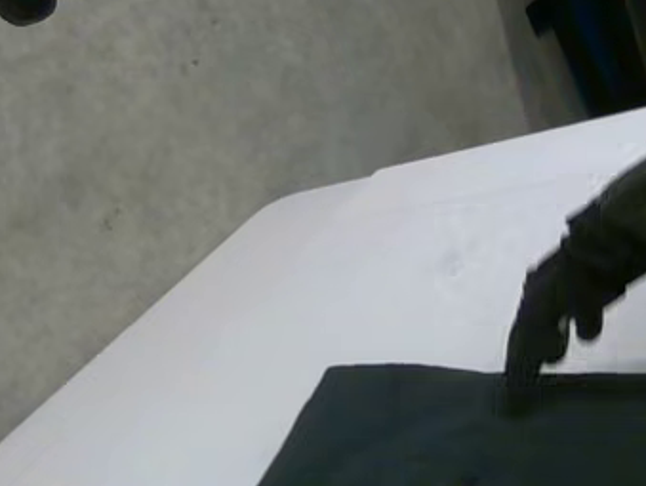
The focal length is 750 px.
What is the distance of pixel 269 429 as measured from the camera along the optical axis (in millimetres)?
500

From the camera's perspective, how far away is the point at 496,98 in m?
1.584

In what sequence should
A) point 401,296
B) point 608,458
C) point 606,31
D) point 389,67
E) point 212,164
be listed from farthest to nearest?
1. point 606,31
2. point 389,67
3. point 212,164
4. point 401,296
5. point 608,458

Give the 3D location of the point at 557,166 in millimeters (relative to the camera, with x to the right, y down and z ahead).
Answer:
(207, -68, 660)

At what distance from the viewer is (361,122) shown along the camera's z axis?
1196mm

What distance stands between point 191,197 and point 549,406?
0.617 meters

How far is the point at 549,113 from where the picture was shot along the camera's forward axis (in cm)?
179.0

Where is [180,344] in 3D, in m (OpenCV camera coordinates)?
(-0.133, 0.093, 0.703)

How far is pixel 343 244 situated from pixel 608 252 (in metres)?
0.441

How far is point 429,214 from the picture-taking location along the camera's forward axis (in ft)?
2.288

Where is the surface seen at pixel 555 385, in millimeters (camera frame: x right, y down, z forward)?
(117, 71, 384)

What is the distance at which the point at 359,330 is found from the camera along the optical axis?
1.842ft

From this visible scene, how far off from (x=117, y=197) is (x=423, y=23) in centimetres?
79.1

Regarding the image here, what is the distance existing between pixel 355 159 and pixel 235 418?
27.42 inches

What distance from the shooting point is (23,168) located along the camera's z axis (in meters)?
0.747

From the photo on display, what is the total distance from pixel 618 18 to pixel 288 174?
1262 millimetres

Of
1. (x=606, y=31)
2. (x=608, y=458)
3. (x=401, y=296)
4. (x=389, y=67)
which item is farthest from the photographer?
(x=606, y=31)

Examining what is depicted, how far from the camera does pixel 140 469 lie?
1.742 ft

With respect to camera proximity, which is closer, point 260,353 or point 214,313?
point 260,353

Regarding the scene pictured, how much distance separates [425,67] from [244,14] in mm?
466

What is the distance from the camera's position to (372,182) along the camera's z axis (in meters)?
0.871

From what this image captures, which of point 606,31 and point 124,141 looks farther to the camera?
point 606,31

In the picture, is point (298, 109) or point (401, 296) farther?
point (298, 109)
